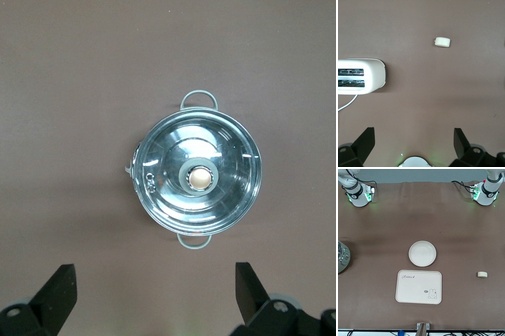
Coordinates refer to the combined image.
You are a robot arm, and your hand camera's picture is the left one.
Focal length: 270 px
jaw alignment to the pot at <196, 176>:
right by 5.3 centimeters, up by 1.3 centimeters
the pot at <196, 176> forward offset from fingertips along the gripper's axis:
30.2 centimeters
